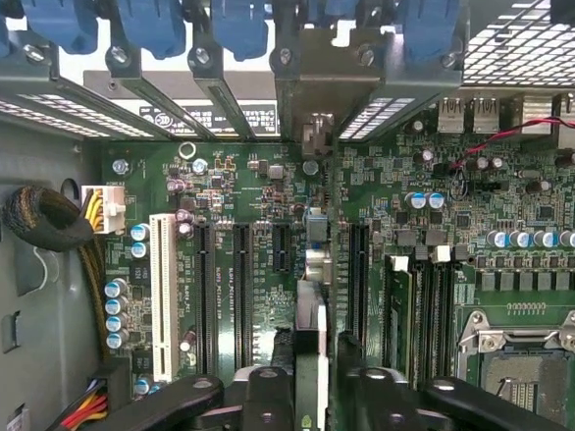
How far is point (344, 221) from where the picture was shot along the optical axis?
0.207 metres

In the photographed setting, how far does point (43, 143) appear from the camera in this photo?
170 mm

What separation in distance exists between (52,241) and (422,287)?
176mm

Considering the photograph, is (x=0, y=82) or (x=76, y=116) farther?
(x=76, y=116)

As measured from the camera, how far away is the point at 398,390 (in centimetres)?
9.6

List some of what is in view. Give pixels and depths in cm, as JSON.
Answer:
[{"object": "blue latches", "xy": [145, 19], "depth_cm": 8.2}]

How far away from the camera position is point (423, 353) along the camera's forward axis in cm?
20.9

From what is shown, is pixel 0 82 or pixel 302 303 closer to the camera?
pixel 0 82

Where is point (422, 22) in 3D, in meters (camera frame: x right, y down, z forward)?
(0.029, -0.042, 0.083)

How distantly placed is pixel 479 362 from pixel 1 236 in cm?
23.6

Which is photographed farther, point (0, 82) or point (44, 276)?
point (44, 276)

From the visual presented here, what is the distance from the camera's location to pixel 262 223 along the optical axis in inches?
8.17

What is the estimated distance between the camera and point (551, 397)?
0.210 meters

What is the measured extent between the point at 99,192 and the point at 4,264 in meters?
0.051

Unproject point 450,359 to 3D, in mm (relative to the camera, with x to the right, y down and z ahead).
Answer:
(91, 80, 209)

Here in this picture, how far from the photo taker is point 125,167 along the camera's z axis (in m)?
0.206

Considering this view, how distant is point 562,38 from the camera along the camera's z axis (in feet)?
0.380

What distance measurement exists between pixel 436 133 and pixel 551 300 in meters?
0.114
